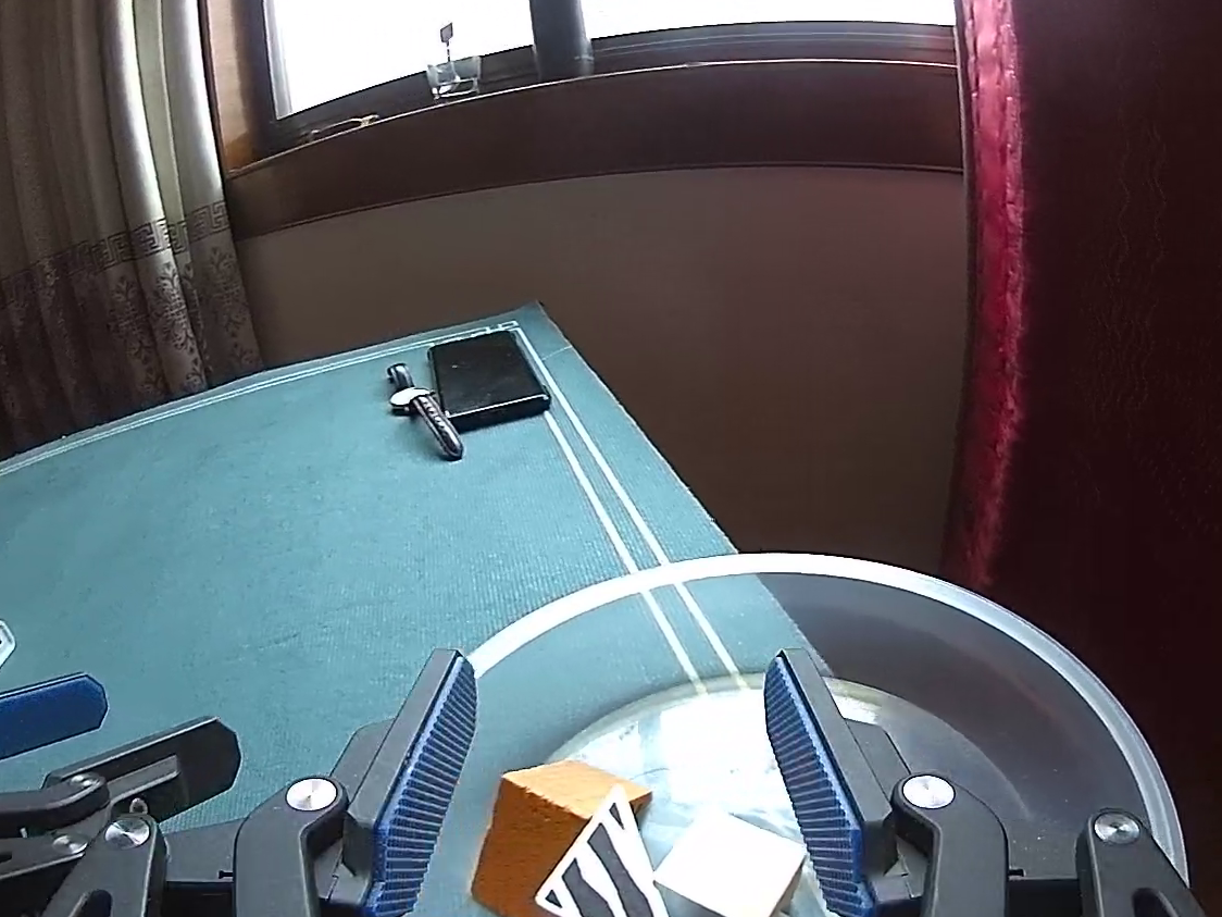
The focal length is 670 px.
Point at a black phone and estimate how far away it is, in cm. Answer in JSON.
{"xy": [485, 379], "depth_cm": 47.7}
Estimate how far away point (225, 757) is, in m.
0.13
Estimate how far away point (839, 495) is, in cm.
77.3
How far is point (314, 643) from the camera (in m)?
0.27
